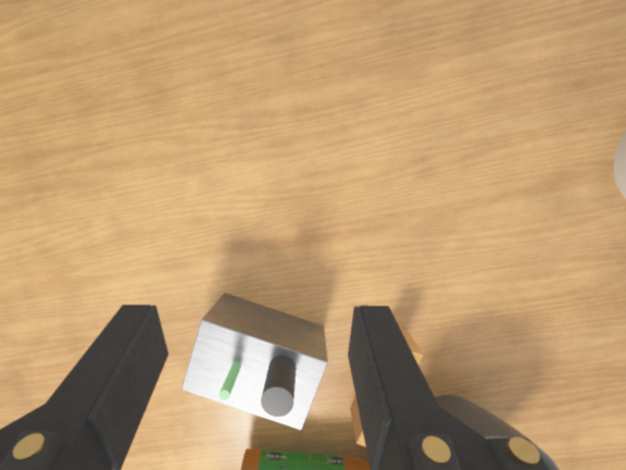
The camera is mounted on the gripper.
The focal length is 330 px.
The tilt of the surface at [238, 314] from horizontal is 90 deg.
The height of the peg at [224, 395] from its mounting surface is 3.6 centimetres.
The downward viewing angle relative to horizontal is 83 deg.
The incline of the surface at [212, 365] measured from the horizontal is 0 deg.
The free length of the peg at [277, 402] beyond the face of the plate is 4.0 centimetres.
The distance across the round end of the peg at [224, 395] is 0.7 centimetres.
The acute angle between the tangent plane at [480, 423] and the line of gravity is 10 deg.
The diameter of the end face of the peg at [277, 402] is 2.0 centimetres.
